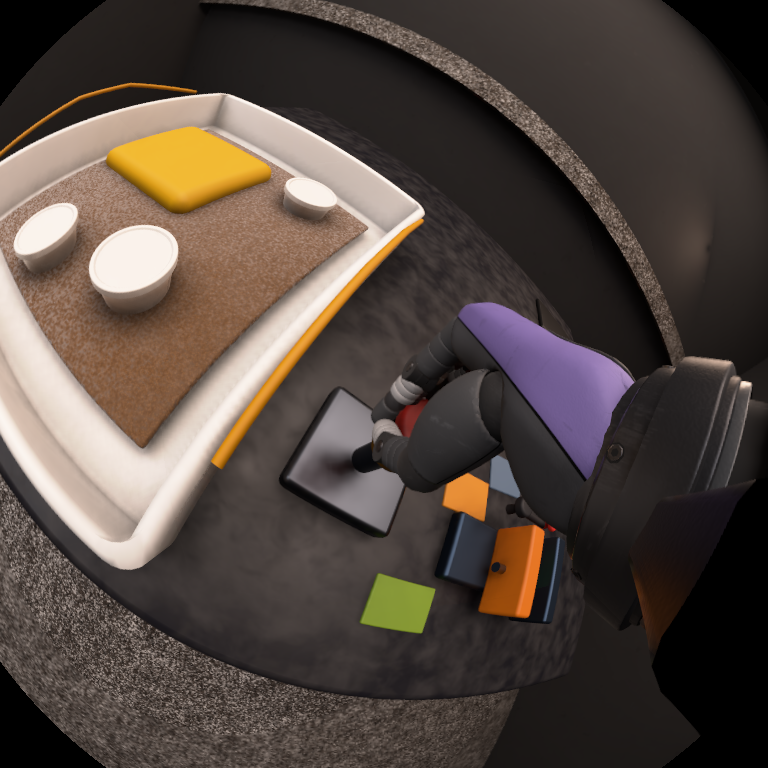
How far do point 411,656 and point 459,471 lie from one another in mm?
306

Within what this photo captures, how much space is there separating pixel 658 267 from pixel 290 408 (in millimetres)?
1680

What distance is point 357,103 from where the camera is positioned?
86.5 cm

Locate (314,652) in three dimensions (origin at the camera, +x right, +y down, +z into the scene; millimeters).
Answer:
(-66, 253, 179)

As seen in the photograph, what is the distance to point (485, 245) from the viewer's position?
889 millimetres

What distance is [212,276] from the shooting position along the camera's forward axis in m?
0.257

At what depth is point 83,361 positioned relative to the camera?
0.491ft

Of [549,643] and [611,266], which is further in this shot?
[611,266]

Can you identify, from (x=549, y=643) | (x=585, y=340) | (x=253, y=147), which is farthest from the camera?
(x=585, y=340)

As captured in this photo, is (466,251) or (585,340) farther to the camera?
(585,340)

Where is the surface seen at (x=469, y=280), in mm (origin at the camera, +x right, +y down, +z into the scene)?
(212, -256, 654)

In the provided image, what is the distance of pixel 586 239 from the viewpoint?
3.212 feet

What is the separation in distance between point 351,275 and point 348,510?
0.221 meters

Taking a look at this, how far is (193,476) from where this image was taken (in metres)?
0.128

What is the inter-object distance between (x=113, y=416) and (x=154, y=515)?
0.119 m

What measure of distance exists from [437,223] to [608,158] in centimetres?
93.9

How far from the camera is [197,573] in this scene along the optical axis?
0.165 m

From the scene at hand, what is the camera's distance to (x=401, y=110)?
853 millimetres

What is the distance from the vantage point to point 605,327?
122.9 centimetres

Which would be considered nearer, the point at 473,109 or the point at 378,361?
the point at 378,361

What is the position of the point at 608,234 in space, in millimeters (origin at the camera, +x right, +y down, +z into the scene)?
(1023, -681, 890)

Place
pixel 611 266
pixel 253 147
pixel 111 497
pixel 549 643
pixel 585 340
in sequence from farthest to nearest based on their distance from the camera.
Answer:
pixel 585 340 > pixel 611 266 > pixel 253 147 > pixel 549 643 > pixel 111 497

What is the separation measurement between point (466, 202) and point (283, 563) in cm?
142.3
